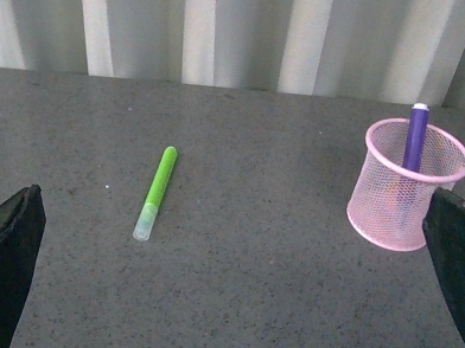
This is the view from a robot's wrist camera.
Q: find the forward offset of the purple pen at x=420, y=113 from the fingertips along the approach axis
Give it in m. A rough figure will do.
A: 0.31 meters
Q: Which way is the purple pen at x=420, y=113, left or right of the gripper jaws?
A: right
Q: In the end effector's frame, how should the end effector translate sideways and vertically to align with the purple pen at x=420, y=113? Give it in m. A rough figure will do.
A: right 0.22 meters; down 0.16 meters
